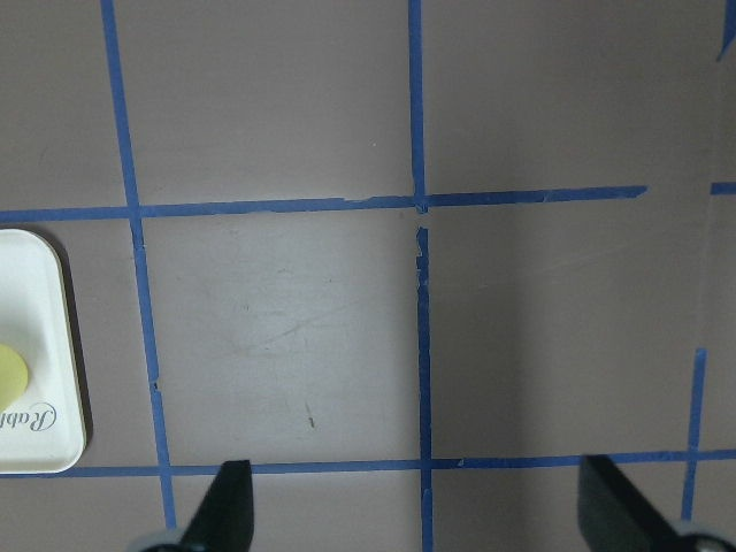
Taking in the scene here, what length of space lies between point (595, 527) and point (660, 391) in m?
0.40

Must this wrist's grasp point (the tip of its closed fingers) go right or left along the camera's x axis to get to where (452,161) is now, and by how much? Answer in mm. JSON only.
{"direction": "right", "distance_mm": 54}

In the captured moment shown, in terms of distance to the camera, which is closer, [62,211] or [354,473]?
[62,211]

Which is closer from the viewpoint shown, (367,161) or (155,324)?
(367,161)

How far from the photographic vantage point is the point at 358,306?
46.2 centimetres

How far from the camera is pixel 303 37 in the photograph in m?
0.42

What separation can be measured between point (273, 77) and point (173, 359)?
0.842ft

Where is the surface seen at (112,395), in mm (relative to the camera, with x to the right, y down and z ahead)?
(-234, 106, 482)

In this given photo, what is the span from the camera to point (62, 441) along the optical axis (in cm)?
48.8

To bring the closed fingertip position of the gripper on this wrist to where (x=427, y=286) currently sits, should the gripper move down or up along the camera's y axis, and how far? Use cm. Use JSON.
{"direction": "up", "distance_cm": 5.0}

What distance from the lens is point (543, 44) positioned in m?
0.42

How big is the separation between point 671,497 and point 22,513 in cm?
61.4

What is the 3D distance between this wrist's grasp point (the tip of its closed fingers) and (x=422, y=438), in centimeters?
34.0

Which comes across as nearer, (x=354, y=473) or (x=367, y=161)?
(x=367, y=161)

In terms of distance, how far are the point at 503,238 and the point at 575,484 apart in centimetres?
24.2

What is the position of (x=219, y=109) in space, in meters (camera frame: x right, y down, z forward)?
(-0.123, -0.136, 0.430)

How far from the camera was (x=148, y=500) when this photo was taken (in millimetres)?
504

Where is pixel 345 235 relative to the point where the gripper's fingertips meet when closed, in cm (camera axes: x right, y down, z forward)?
(-3.4, -9.4, 28.9)

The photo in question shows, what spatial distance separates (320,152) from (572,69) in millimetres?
210

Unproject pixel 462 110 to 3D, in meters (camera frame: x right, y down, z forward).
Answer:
(0.074, -0.134, 0.428)

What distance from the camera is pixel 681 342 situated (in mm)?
464

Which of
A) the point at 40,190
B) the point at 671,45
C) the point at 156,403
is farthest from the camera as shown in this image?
the point at 156,403

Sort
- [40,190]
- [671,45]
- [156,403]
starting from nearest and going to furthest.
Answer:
[671,45], [40,190], [156,403]

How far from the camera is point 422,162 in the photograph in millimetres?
436

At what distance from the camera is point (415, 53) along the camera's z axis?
419 millimetres

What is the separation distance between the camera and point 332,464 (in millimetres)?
493

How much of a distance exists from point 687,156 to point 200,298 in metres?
0.42
